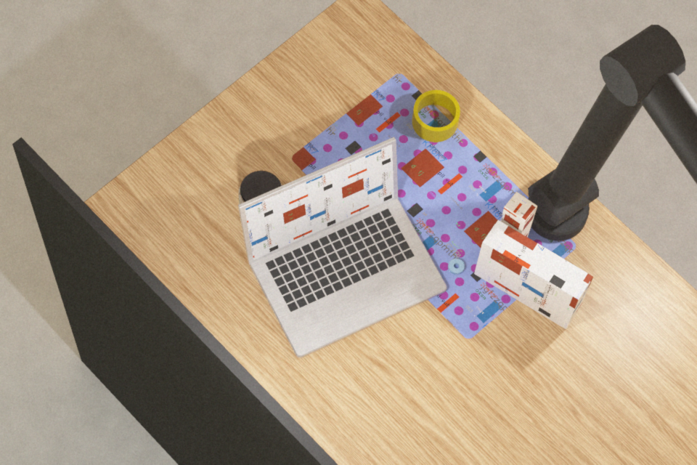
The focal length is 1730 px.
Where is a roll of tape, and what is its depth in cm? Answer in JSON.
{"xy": [437, 100], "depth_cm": 343.7}
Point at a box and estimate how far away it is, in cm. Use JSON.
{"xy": [532, 274], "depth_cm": 315.5}
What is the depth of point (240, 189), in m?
3.229
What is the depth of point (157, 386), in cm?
344.7
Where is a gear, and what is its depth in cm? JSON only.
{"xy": [458, 263], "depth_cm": 330.8}
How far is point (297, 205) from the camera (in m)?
3.208
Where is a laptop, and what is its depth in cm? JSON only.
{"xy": [337, 250], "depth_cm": 330.6}
